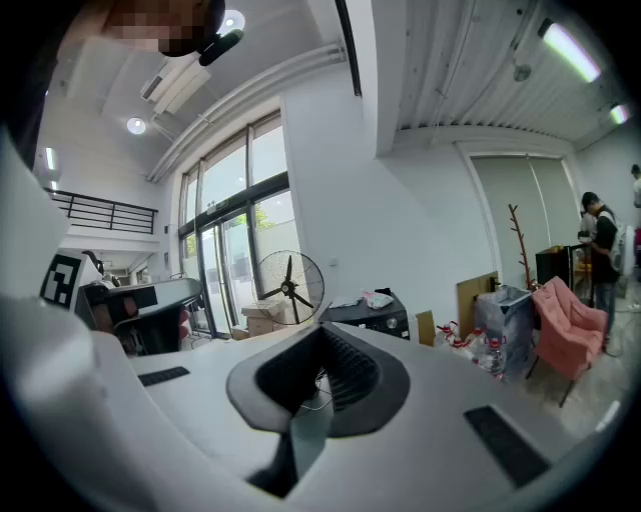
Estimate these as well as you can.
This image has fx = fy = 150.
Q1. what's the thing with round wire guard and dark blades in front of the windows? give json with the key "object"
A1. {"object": "fan"}

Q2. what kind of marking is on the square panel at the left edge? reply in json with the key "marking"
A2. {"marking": "black and white blocky fiducial-style pattern"}

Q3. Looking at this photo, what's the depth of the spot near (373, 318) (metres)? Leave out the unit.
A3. 0.90

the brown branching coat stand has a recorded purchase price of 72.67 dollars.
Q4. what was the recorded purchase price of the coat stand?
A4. 72.67 dollars

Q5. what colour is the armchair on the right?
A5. pink

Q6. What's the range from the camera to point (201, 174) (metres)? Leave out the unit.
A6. 3.31

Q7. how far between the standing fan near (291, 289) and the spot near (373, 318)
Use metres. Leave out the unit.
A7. 1.03

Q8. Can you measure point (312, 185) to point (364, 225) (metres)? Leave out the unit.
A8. 0.87

